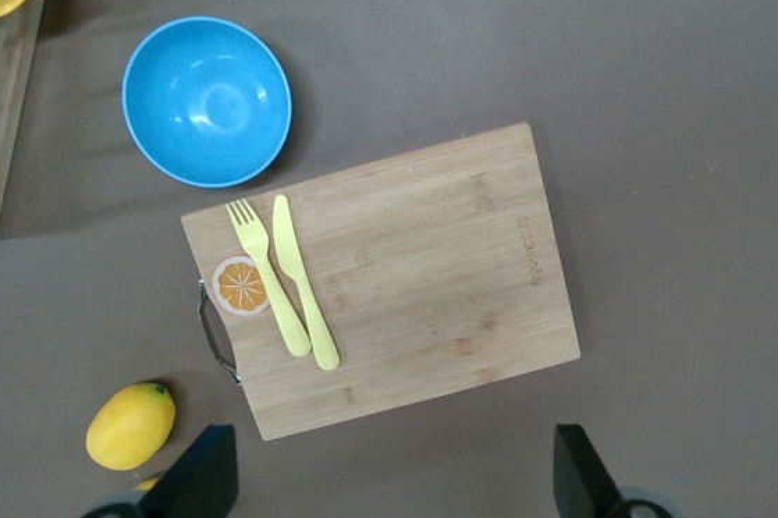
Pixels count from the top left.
- Given the gripper's current pointing direction, how far ahead of the fingertips is the orange at <238, 288>, in centimeters?
- about 33.5 cm
- Before grasping, in my camera's picture, do I need to go up or down to point straight at the cutting board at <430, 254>?
- up
- Operator question: is the orange at <238, 288> to the gripper's left in this view? Reply YES or NO.
- YES
- Would the cutting board remain out ahead of the end effector after it moves 19 cm forward? Reply YES or NO.
- YES
- Quick one: lateral offset from the jaws to the cutting board, in centimeters?
- right: 1.0 cm
